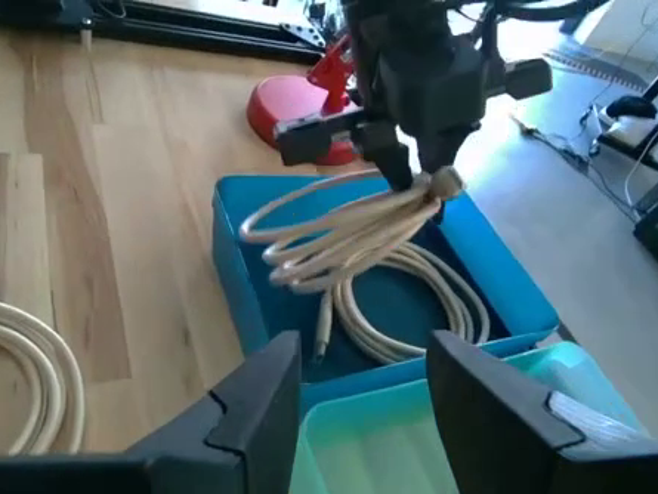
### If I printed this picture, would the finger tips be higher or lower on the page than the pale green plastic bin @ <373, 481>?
higher

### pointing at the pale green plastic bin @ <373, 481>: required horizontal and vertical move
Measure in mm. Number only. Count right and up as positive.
(21, -195)

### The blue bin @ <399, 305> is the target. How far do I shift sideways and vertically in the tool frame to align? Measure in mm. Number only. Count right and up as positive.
(57, -133)

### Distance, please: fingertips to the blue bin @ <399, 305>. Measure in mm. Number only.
337

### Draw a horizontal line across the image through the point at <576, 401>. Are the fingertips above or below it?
above

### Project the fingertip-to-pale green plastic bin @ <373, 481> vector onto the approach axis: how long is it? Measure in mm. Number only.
157

